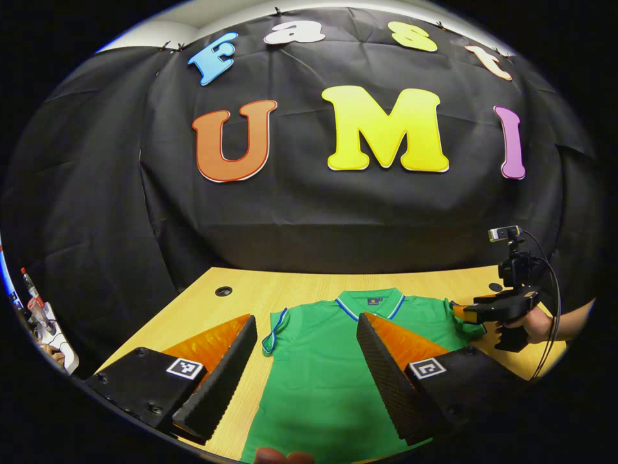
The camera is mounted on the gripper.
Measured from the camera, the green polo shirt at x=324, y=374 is 26.3 cm away.
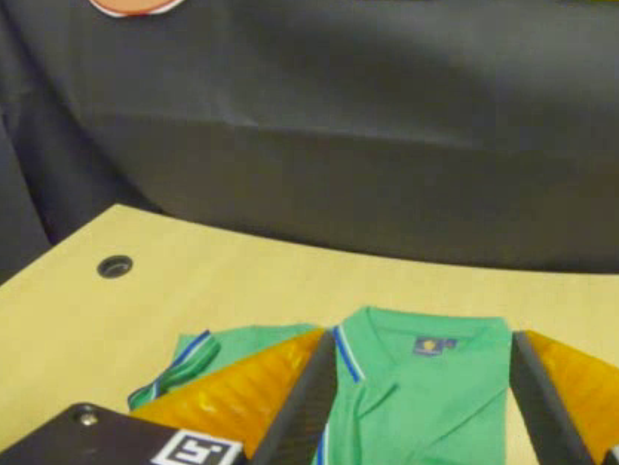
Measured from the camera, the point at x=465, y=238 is 53.1 cm away.
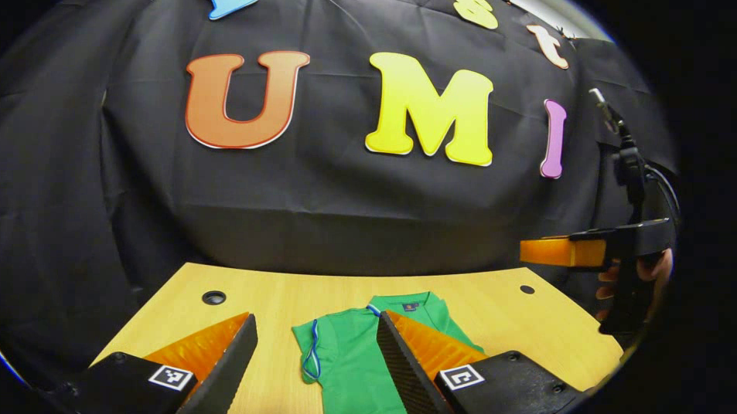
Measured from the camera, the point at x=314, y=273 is 57.4 cm away.
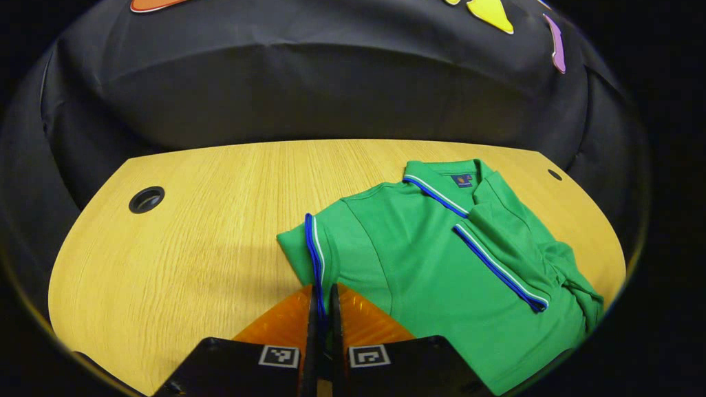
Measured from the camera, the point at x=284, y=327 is 8.2 cm away.
